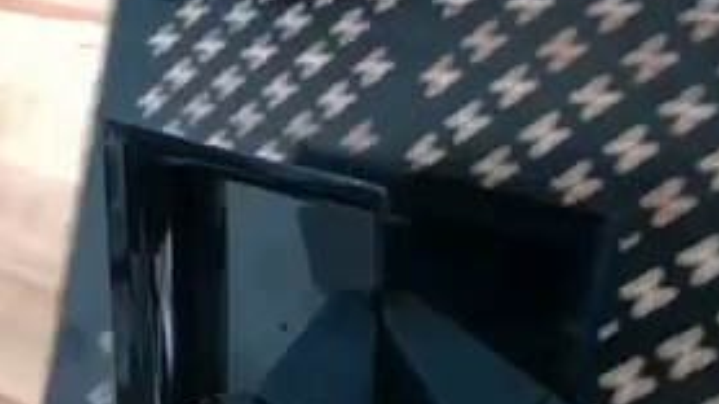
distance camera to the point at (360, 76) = 18.0 cm.
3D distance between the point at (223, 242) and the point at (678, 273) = 7.7 cm.
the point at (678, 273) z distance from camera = 14.4 cm.
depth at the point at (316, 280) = 13.8 cm.
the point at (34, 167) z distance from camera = 47.6 cm.
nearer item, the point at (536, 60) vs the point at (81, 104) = The point at (536, 60).
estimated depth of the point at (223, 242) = 14.6 cm.
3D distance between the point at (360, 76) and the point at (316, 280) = 5.8 cm.
